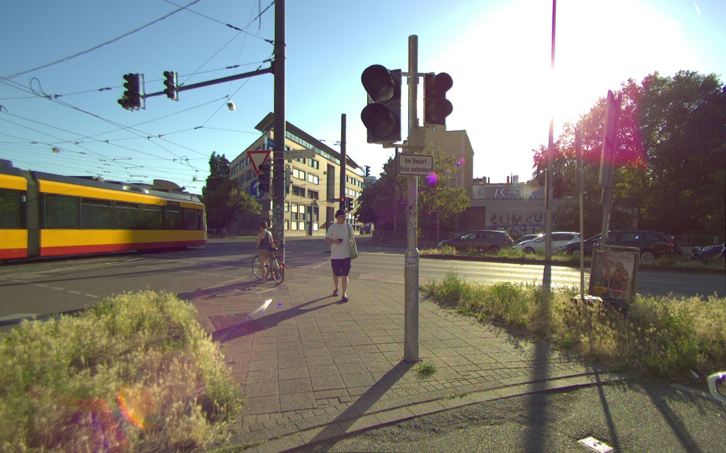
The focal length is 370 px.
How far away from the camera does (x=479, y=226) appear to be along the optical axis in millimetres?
47343

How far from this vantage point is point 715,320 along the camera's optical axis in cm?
517

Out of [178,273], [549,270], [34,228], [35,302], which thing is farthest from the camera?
[34,228]

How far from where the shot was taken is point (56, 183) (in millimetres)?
14285

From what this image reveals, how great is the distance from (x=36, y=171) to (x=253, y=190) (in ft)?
30.9

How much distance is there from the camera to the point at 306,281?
31.3 ft

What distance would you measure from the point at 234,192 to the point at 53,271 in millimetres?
51616

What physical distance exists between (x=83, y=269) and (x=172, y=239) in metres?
10.8

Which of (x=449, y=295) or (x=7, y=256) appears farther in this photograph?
(x=7, y=256)

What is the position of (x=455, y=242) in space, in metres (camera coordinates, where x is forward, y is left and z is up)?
(20.77, -5.03, -0.70)

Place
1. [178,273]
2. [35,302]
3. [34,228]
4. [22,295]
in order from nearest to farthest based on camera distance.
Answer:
[35,302]
[22,295]
[178,273]
[34,228]

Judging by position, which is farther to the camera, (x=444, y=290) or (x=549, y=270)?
(x=549, y=270)

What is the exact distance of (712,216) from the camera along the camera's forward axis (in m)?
27.9

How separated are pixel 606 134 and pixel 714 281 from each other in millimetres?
6785

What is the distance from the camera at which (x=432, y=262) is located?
1426 centimetres

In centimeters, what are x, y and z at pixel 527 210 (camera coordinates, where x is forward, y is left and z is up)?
(4163, -1812, 198)

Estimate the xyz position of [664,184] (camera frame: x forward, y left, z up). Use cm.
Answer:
(3851, -3094, 448)

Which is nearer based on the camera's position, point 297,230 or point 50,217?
point 50,217

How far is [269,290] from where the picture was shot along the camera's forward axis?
829cm

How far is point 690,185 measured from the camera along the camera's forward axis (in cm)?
3298

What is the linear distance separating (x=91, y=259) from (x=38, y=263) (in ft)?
5.37

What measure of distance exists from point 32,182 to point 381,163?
39240mm

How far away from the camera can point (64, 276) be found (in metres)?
9.59
